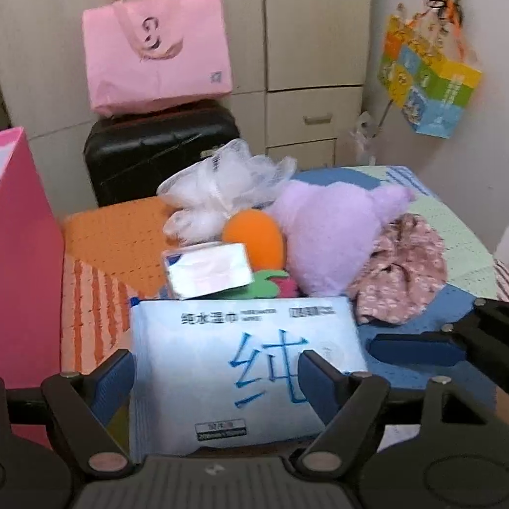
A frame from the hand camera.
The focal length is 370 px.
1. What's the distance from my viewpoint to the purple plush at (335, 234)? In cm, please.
21.2 cm.
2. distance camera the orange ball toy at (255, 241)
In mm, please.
237 mm.
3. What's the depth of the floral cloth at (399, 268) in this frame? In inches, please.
8.6 in.
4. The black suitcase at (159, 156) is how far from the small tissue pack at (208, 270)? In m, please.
0.637 m.
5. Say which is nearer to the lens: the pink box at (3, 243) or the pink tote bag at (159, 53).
The pink box.
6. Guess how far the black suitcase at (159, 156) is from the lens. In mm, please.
765 mm.
